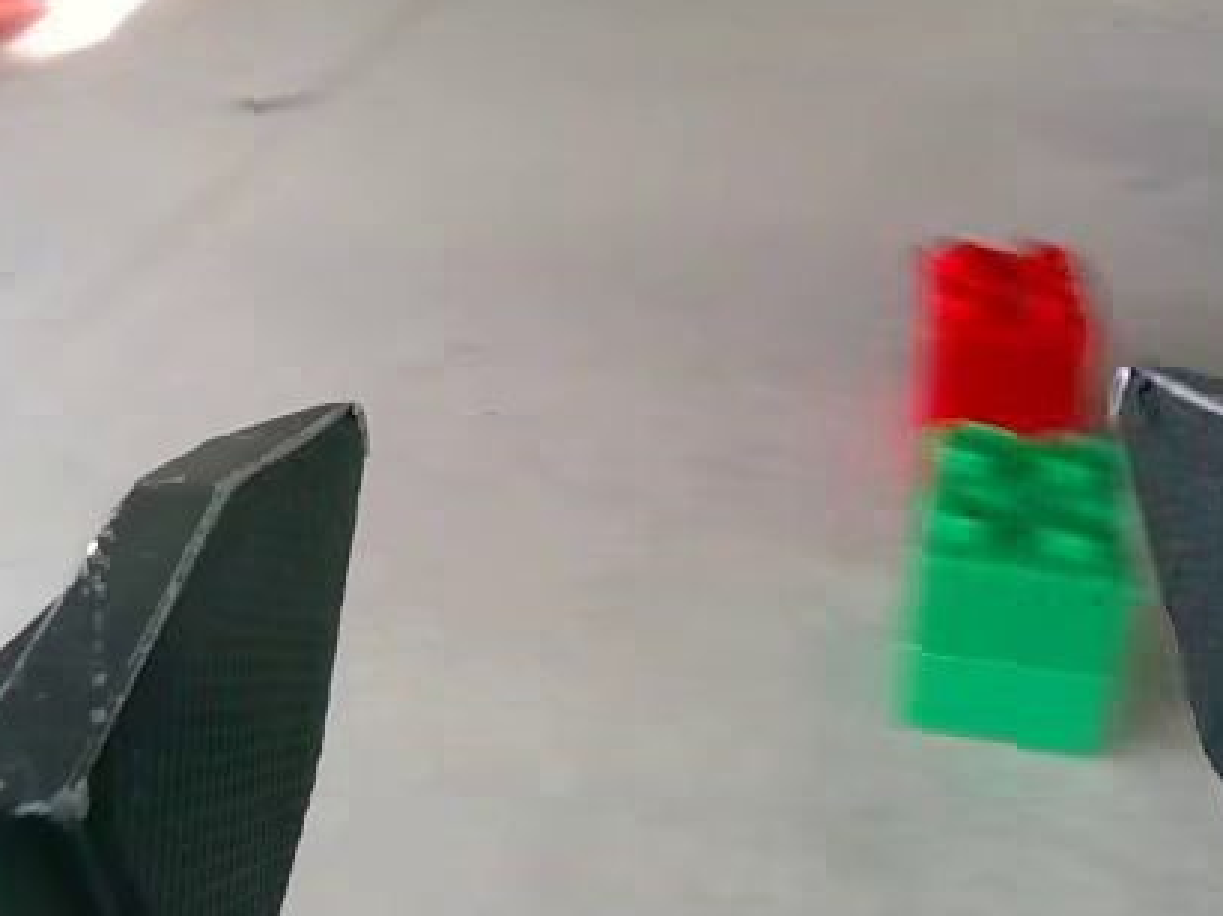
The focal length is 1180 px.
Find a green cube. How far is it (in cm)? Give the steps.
Position in the image: (1009, 651)
Edges: (999, 739), (1042, 438)
Apparent size = √((1042 − 999)² + (739 − 438)²) = 304 px
True size ≈ 4.8 cm
Distance from the camera = focal length × true size / apparent size = 1180 × 4.8 / 304 = 18.6 cm
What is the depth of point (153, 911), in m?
0.062
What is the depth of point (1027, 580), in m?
0.172
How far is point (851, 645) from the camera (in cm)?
20.4
